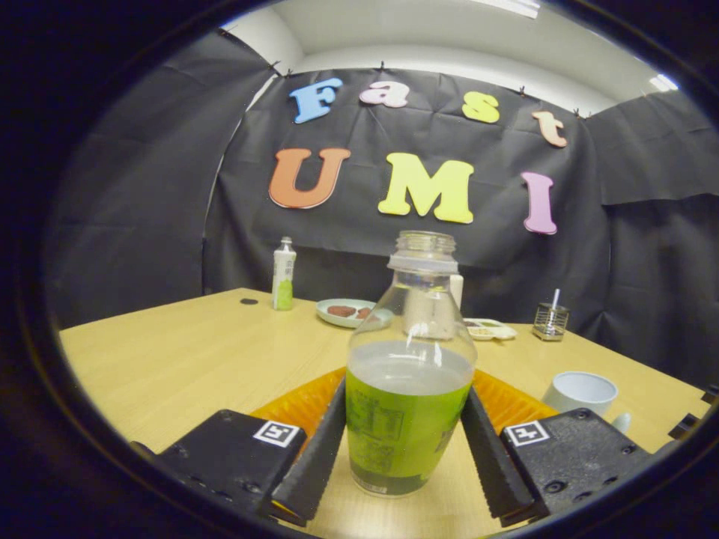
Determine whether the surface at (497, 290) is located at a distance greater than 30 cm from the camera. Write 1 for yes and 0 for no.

1

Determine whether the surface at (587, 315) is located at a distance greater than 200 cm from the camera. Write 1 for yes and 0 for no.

0

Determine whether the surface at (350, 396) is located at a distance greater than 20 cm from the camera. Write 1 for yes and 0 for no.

0

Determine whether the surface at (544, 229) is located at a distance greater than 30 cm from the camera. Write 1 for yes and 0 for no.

1

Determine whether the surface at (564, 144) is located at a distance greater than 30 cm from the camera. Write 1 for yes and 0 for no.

1

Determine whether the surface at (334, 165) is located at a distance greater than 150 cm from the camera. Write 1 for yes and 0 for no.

0

